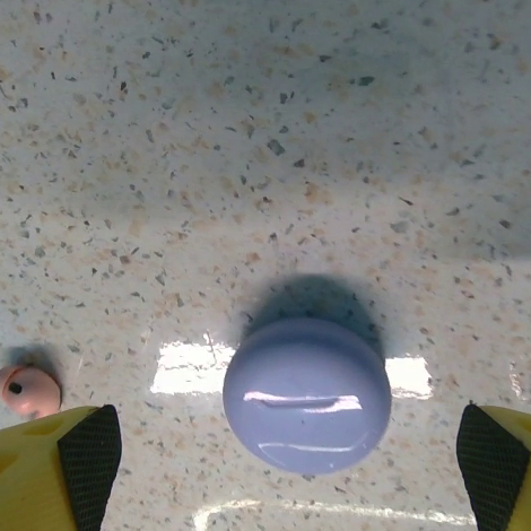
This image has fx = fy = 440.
Jaw opening for the round lilac plastic case (cm)? Answer: That'd be about 4.8 centimetres.
From the camera, how far is the round lilac plastic case (cm)? Answer: Its depth is about 12.1 centimetres.
